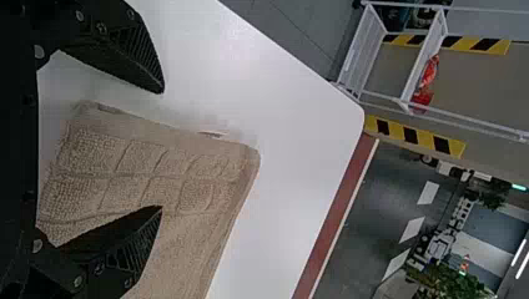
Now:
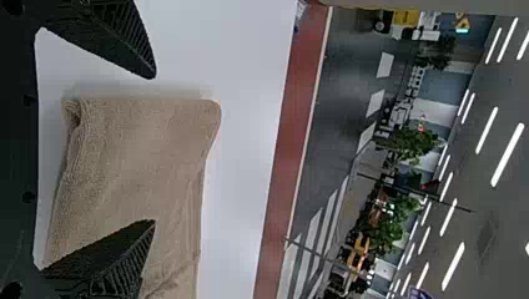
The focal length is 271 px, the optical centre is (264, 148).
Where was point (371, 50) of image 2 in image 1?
[415, 177]
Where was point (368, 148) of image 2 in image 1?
[397, 277]
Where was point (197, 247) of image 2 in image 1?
out of view
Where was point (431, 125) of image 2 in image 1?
[476, 268]
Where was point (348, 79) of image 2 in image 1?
[385, 203]
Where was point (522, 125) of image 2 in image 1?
out of view
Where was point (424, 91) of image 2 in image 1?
[471, 226]
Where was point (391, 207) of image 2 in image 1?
out of view
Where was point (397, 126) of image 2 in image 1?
[434, 261]
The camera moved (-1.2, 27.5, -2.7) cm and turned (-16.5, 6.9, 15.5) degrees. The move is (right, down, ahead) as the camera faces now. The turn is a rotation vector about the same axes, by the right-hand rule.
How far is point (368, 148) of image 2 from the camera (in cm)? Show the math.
Match in image 1: (397, 277)
Lens distortion: small
Without the rotation = (397, 277) rotated by (16.5, -6.9, -15.5) degrees = (367, 157)
Disparity in y = 157 - 148 = 9 px, too small to triangulate
Estimated depth ≈ 772.5 cm
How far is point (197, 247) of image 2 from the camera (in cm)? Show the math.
Match in image 1: out of view, so can't triangulate
Estimated depth ≈ 46.1 cm
